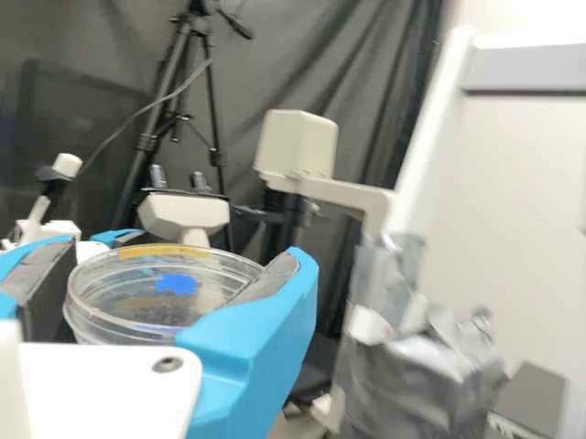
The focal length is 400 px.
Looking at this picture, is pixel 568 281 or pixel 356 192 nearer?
pixel 356 192

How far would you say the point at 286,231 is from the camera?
1.555 feet

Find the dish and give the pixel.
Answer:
(120, 306)

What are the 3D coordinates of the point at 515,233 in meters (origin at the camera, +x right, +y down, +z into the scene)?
(0.552, 0.037, 1.019)

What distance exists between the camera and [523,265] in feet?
3.29

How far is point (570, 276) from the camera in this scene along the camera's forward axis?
0.93 metres

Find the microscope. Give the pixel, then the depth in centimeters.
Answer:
(298,145), 42.5 centimeters

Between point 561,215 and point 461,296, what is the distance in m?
0.32

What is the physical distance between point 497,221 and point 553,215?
12.5cm

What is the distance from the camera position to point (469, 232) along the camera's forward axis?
1.10m

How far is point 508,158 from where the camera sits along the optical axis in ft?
3.41

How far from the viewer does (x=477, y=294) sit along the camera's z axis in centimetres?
107.6

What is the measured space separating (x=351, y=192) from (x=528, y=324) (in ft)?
2.77

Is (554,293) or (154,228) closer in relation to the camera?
(154,228)

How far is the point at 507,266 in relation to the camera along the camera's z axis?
1.03 metres

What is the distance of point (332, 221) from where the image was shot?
1.22 m

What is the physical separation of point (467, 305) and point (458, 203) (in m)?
0.28

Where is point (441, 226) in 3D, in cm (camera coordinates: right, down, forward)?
(41.7, 2.1, 115.2)

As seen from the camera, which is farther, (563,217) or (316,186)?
(563,217)
